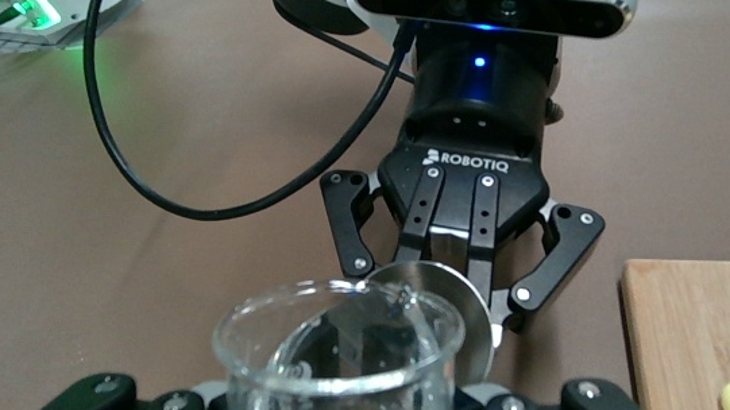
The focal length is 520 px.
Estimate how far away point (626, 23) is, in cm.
20.3
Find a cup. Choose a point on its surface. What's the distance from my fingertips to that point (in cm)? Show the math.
Where the fingertips would meet: at (362, 355), depth ≈ 16.4 cm
Cup: at (338, 364), depth ≈ 13.6 cm
Forward = object depth - fingertip depth = 13.6 - 16.4 = -2.8 cm
Right of the fingertips ≈ -0.5 cm
Down from the fingertips ≈ -0.8 cm
Total distance = sqrt(forward^2 + right^2 + down^2) = sqrt((-2.8)^2 + (-0.5)^2 + (-0.8)^2) = 3.0 cm
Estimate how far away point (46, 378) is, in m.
0.33
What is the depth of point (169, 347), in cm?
33.2
